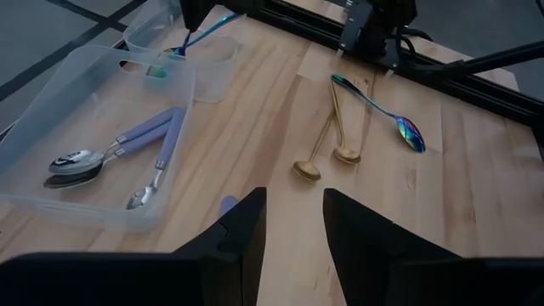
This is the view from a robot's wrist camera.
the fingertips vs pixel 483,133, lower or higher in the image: Lower
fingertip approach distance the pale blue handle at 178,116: 10.7 inches
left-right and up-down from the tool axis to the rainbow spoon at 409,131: Right by 8.2 inches, down by 2.4 inches
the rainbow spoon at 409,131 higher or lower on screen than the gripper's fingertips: Higher
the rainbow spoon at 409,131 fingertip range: 15.8 inches
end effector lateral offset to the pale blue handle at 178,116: Left by 5.5 inches
